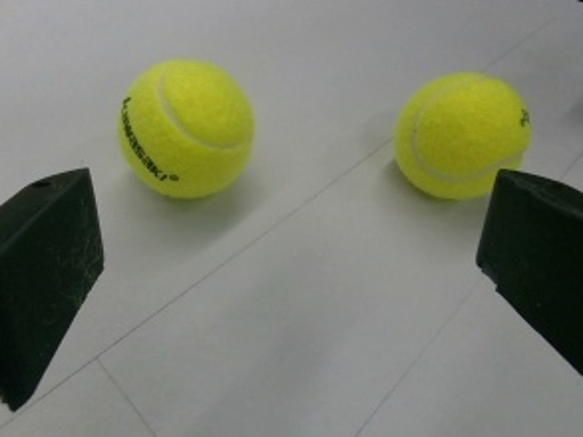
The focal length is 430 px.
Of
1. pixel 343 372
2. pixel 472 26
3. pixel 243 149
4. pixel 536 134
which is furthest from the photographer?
pixel 472 26

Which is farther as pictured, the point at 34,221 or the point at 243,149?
the point at 243,149

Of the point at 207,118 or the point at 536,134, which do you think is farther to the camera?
the point at 536,134

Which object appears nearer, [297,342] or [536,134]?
[297,342]

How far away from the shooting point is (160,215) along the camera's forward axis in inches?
8.43

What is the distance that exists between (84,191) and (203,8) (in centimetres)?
31.0

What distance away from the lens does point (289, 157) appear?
0.831 feet

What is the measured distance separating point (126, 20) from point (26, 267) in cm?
31.5

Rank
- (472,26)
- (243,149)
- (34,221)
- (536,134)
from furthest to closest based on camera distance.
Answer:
(472,26) > (536,134) > (243,149) > (34,221)

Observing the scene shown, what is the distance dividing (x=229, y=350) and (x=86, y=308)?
63 millimetres

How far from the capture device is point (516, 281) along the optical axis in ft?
0.29

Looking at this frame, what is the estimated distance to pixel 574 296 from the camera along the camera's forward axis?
7.5 centimetres

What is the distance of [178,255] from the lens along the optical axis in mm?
200

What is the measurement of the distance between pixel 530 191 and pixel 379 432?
0.386 ft

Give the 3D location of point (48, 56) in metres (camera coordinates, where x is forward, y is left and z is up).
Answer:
(0.285, 0.168, 0.112)

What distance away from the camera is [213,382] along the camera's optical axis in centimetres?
16.4

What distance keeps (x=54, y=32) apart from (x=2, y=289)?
1.027ft

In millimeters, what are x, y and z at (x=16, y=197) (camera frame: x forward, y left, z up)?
(76, 51, 4)

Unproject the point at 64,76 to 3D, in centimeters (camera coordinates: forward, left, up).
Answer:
(27.4, 15.0, 9.4)

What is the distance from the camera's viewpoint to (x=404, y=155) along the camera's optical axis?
0.23 metres

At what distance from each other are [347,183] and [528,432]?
142mm

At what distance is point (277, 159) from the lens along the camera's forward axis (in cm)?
25.1

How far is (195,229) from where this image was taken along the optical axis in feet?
0.69
